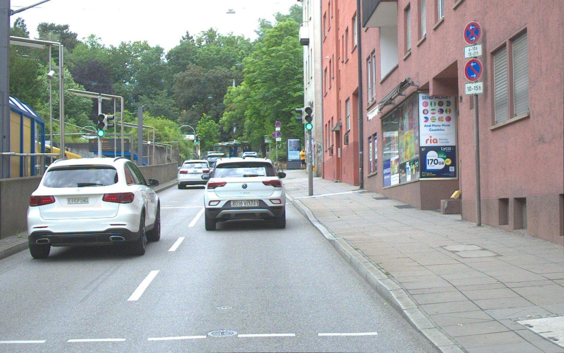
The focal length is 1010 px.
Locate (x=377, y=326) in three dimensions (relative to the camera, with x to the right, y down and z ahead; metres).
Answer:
(0.93, 1.45, 9.61)

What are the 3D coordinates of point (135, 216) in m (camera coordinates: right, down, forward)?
(-2.22, 0.66, 15.43)

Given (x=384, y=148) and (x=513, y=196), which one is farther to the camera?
(x=384, y=148)

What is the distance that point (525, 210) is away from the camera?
1628 centimetres

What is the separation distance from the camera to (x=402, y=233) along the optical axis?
19.0 meters

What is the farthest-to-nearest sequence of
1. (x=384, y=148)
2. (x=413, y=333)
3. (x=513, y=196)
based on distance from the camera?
(x=384, y=148), (x=513, y=196), (x=413, y=333)

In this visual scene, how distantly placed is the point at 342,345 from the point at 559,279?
3.61 meters

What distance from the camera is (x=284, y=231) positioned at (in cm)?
2152

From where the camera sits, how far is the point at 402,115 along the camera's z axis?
29238mm

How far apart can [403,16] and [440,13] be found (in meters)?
6.77

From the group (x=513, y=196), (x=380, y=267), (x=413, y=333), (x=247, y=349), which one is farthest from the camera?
(x=513, y=196)

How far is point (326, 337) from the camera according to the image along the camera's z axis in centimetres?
897

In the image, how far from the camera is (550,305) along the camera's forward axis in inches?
381

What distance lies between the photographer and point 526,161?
1604cm

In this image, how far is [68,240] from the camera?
1527 cm

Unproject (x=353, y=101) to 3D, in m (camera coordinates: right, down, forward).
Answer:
(3.16, -3.04, 43.21)

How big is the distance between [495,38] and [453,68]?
145 inches

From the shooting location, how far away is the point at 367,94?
40154 millimetres

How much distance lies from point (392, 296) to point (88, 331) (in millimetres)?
3276

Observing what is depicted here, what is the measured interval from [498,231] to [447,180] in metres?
7.17

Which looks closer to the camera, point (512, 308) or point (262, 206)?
point (512, 308)

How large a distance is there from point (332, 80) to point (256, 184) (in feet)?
112

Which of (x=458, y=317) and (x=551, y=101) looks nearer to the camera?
(x=458, y=317)
